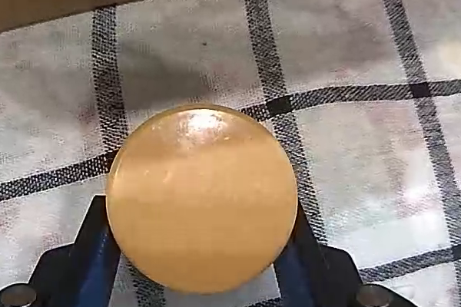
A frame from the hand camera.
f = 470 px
How far does the yellow lid lie from the point of view of this shot?
95 mm
Give your best guess for how wide the yellow lid is.
40 mm
